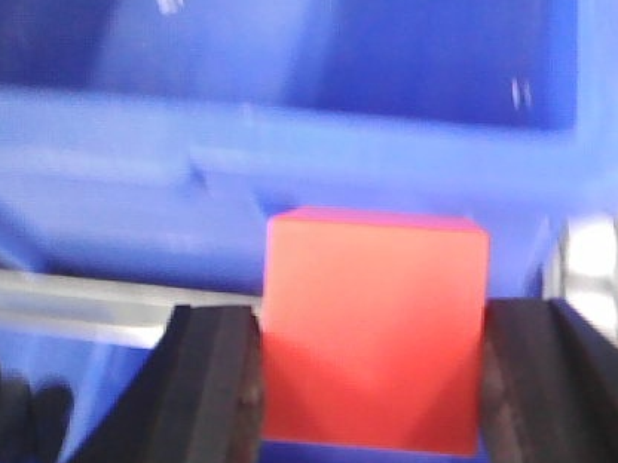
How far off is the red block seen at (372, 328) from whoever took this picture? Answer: roughly 10.9 cm
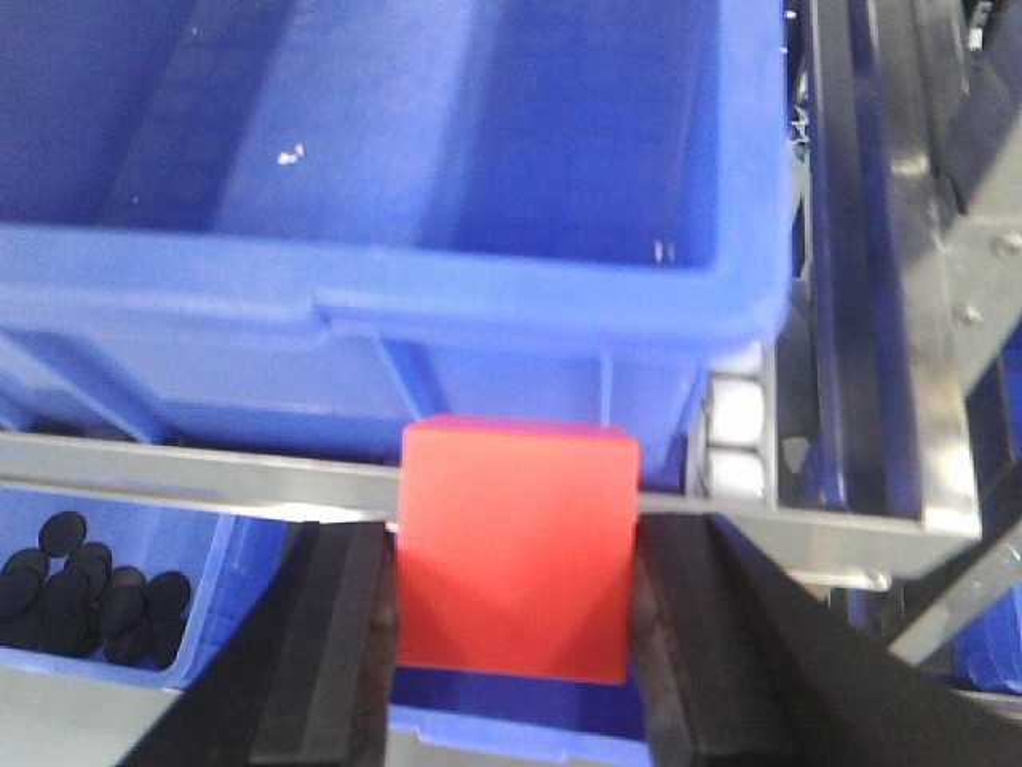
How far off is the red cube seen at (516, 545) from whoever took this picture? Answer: roughly 11.0 cm
